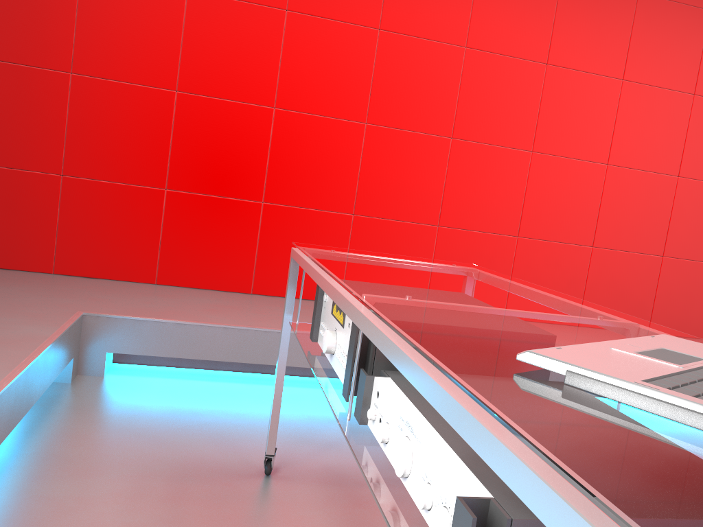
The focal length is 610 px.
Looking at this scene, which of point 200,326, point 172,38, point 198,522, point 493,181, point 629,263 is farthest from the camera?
point 629,263

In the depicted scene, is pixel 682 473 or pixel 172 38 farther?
pixel 172 38

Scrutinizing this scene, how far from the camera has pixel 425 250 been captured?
11.4 ft

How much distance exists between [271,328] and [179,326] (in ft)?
1.22

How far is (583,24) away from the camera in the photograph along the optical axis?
3.50 m

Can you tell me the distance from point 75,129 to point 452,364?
295 centimetres

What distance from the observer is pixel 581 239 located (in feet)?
12.1

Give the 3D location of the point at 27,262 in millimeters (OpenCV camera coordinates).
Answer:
(-1620, -5, 3047)

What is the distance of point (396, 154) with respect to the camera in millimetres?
3369

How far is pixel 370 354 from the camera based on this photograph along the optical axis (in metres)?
1.02

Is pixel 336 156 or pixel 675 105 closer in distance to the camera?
pixel 336 156

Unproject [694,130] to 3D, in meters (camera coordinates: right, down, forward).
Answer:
(2.11, -0.82, 3.74)

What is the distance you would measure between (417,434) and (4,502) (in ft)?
4.03

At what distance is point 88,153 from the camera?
9.98 feet

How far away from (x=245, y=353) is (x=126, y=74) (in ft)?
5.13

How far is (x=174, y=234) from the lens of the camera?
3176 mm

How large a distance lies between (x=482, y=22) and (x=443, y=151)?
2.43 ft

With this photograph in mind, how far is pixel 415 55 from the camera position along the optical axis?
332 cm

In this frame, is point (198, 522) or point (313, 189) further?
point (313, 189)

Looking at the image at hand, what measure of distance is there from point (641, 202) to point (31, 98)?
3441 millimetres

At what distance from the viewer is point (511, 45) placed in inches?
135

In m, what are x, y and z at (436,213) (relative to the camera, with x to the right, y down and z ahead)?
(0.48, -0.28, 3.46)

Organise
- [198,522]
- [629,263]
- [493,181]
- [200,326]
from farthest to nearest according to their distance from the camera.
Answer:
[629,263] → [493,181] → [200,326] → [198,522]
